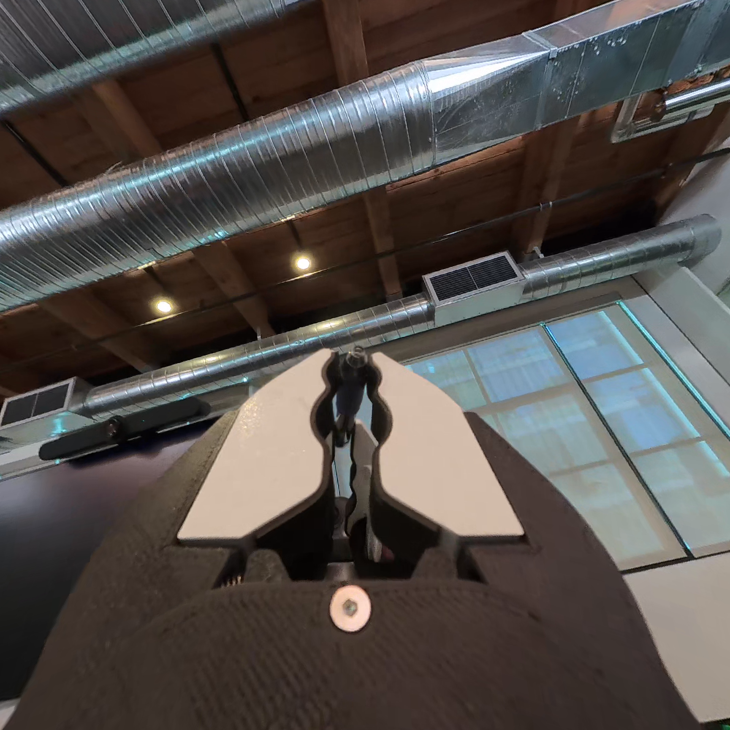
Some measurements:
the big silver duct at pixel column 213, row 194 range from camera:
1.64 m.
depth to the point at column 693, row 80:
1.83 m.
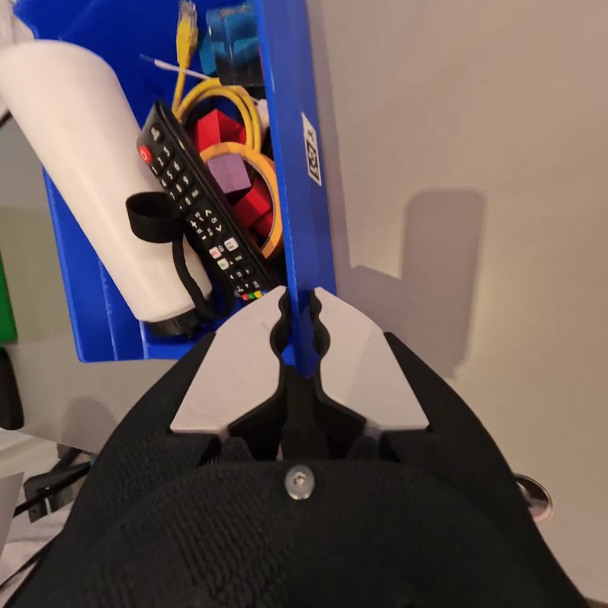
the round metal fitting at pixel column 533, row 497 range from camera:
0.18 m.
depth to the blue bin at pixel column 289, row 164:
0.13 m.
